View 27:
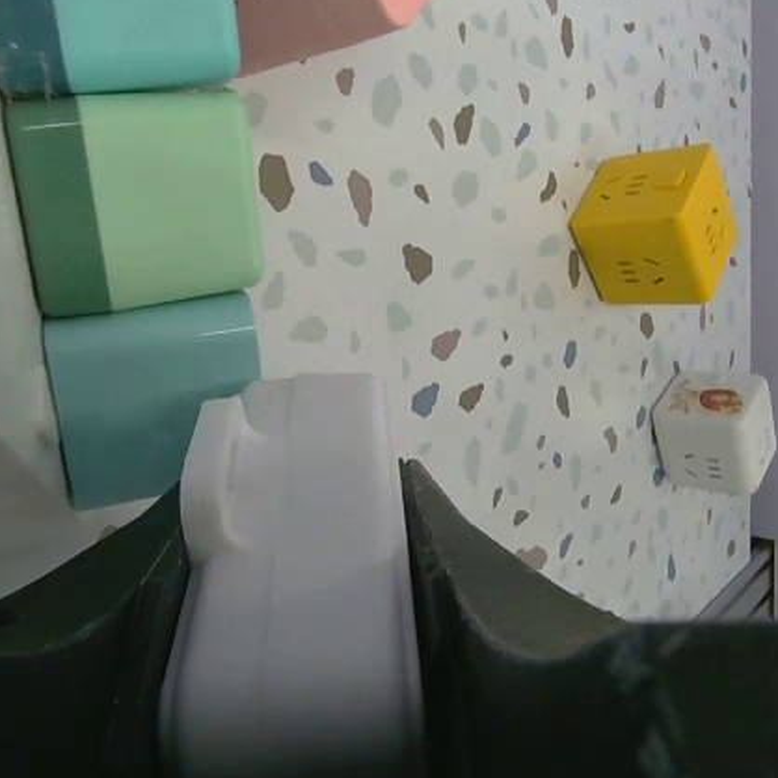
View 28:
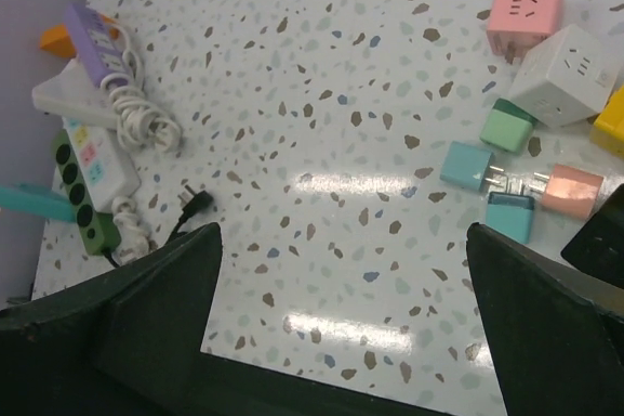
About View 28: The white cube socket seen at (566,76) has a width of 3.2 inches.
